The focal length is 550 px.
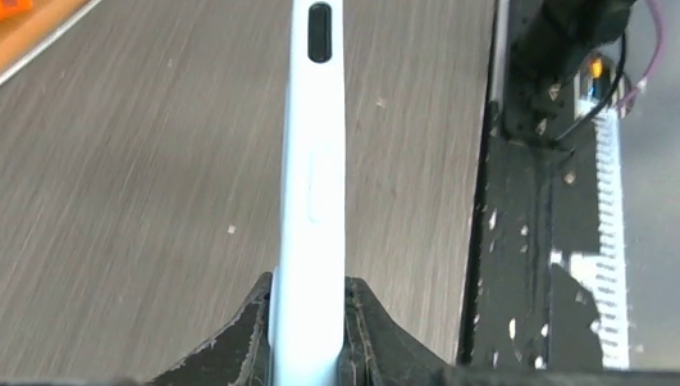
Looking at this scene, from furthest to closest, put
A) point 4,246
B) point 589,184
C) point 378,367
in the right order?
point 589,184, point 4,246, point 378,367

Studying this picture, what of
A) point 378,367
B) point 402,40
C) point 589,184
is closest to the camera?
point 378,367

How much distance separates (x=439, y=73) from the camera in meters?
0.548

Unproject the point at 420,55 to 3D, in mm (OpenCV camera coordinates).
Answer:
(79, -135, 556)

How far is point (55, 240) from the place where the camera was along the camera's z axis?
405mm

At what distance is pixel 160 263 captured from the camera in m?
0.411

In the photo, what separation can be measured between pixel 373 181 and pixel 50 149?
0.266 metres

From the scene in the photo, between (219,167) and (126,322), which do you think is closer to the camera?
(126,322)

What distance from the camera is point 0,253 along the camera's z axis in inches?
15.49

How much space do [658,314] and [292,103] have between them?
0.452m

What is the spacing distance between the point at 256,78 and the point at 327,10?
1.276 feet

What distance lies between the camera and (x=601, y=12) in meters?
0.450

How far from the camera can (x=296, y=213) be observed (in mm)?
105

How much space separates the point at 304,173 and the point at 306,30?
0.039m

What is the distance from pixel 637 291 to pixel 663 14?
35.9 centimetres

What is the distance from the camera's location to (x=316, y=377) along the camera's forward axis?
0.094m

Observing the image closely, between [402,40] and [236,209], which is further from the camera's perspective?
[402,40]

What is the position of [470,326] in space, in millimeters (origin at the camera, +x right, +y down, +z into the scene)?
(102, 104, 431)

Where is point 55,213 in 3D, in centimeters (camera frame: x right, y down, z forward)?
(-21.8, 1.6, 41.5)

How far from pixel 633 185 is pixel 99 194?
18.49 inches

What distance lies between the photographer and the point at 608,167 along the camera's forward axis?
524 millimetres

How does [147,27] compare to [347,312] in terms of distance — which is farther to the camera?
[147,27]

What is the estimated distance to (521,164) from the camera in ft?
1.672
